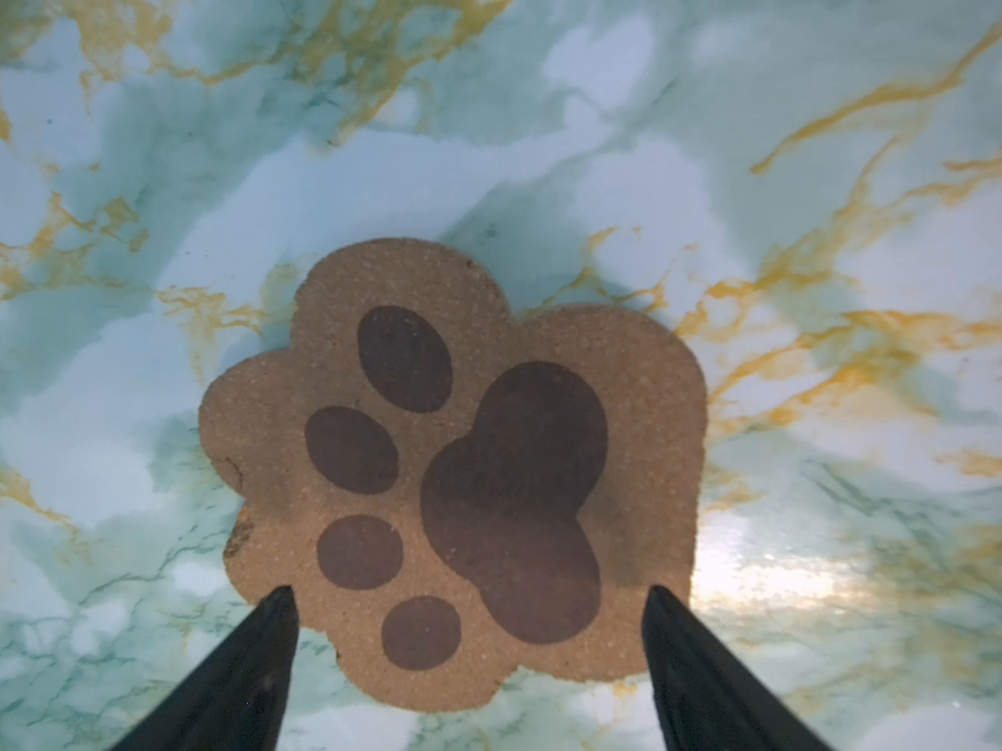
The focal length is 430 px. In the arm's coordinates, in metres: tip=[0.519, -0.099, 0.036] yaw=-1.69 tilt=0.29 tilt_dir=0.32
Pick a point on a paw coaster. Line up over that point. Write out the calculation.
Paw coaster: at (457, 470)
Spot straight below the gripper: (470, 563)
Gap right in the image ≈ -0.003 m
Gap up in the image ≈ 0.023 m
Image right, in the arm's axes = (cos(yaw), sin(yaw)) = (cos(-1.69), sin(-1.69)) = (-0.119, -0.993)
Image up, in the arm's axes = (-sin(yaw), cos(yaw)) = (0.993, -0.119)
Move = gap right × image right + gap up × image up = -0.003 × (-0.119, -0.993) + 0.023 × (0.993, -0.119) = (0.023, 0.000) m
New position = tip + move = (0.519, -0.099) + (0.023, 0.000) = (0.542, -0.099) m
Distance to move = √(0.023² + 0.000²) = 0.023 m
Lined up before the move (within 0.02 m)? 0.023 ≥ 0.02, so no
